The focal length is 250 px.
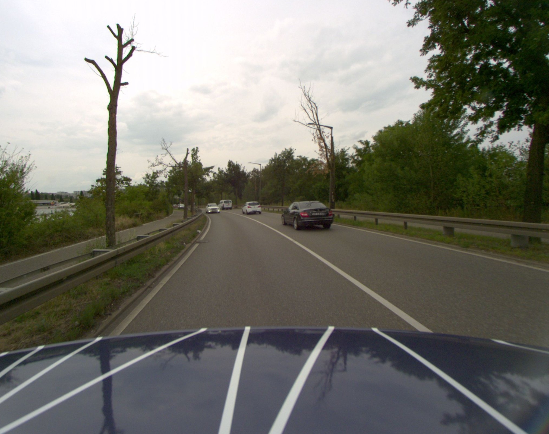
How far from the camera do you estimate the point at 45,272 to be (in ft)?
17.7

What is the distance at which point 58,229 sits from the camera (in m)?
8.39

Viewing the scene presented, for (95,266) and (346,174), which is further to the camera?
(346,174)

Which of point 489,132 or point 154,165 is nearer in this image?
point 489,132

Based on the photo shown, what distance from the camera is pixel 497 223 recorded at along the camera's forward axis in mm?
14418

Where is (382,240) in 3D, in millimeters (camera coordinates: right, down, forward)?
(4329, 926, 10714)

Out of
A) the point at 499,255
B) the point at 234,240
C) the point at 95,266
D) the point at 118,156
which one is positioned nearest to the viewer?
the point at 95,266

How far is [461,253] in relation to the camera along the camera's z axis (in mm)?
7602

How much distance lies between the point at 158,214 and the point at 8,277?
19992 mm

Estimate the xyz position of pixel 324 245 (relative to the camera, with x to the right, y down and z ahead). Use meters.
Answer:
(1.95, 1.12, 10.40)

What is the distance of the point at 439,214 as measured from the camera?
17894mm

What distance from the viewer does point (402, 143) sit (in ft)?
60.1

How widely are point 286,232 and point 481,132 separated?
9310 mm

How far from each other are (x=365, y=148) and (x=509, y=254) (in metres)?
29.1

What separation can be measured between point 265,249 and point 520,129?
8.16 m

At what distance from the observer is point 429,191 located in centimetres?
1803

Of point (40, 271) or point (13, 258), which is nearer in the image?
point (40, 271)

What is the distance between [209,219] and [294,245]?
16.0 m

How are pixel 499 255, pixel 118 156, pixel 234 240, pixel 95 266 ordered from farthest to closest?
1. pixel 234 240
2. pixel 499 255
3. pixel 118 156
4. pixel 95 266

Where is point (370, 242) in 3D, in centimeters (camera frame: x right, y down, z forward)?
(380, 100, 1063)

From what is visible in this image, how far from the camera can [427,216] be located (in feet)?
55.0

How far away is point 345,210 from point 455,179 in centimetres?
1350

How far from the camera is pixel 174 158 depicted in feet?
55.7
